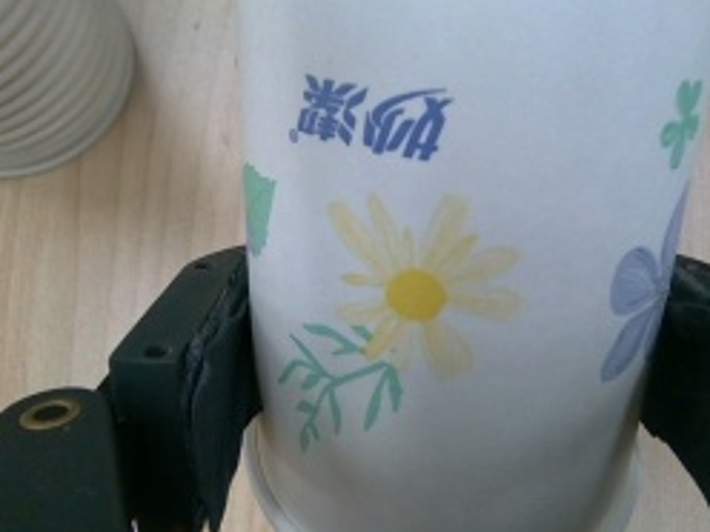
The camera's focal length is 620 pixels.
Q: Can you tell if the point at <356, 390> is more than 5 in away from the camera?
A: No.
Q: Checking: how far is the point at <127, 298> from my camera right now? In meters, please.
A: The point at <127, 298> sits about 0.180 m away.
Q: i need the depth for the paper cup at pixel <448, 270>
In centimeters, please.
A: Estimated at 6.6 cm.
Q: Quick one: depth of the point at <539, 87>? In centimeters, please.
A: 5.8 cm or so.
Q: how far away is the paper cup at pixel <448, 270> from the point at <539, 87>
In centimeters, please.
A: Best guess: 2.1 cm.
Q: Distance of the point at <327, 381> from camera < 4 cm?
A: No.
